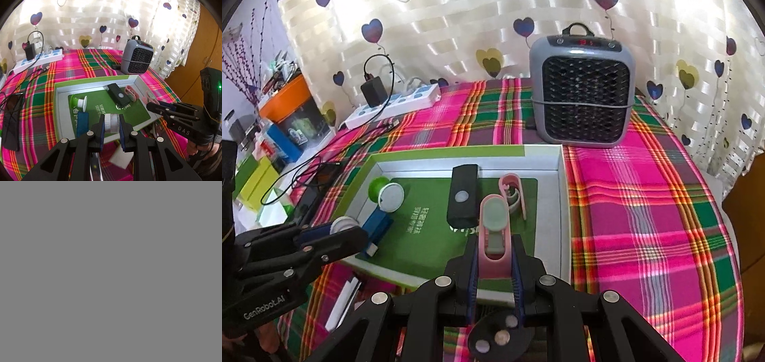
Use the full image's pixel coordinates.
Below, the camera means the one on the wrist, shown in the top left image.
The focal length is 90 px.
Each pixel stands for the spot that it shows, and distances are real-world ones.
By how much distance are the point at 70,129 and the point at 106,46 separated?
0.46m

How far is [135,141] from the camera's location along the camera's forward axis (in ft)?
0.21

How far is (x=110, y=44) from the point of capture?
0.44 meters

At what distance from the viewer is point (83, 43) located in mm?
375

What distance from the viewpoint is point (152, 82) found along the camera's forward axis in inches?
12.91

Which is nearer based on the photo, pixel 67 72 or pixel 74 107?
pixel 74 107

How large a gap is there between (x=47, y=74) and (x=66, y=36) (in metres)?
0.23

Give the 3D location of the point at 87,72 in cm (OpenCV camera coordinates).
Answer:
(-7.7, -7.3, 26.6)

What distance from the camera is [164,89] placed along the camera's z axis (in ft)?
1.05

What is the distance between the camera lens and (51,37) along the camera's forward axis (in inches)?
10.20

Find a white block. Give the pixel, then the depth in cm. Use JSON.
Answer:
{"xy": [122, 158], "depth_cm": 11.4}

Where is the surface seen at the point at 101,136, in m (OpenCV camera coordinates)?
(-0.008, 0.039, 0.073)

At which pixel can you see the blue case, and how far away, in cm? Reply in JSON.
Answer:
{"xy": [82, 123], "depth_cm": 14.2}

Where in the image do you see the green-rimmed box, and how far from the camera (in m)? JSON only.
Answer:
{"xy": [97, 82], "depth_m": 0.214}

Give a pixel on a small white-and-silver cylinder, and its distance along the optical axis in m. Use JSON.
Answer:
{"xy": [111, 123], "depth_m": 0.098}

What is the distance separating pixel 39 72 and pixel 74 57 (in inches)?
6.51

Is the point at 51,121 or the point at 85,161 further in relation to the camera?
the point at 51,121

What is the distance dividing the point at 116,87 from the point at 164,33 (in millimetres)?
620

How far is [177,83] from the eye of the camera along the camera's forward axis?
75.5 cm

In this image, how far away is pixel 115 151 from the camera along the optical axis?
0.449 ft

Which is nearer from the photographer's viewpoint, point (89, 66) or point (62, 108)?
point (62, 108)
